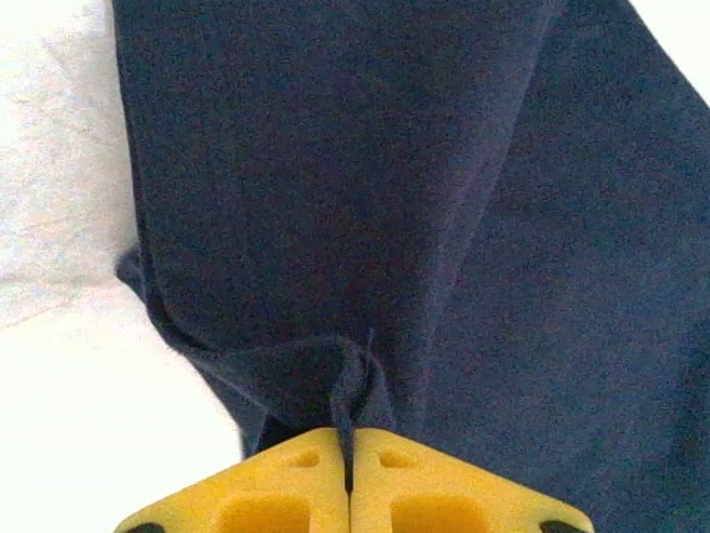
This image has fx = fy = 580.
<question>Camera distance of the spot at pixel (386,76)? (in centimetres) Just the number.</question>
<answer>17.4</answer>
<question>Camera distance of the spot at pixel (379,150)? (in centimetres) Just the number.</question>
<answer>17.7</answer>
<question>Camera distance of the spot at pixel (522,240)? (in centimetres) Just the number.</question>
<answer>21.9</answer>
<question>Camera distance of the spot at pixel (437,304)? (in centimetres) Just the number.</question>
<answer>19.6</answer>
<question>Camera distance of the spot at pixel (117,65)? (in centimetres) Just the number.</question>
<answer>14.9</answer>
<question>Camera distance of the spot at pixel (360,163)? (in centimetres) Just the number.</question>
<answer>17.7</answer>
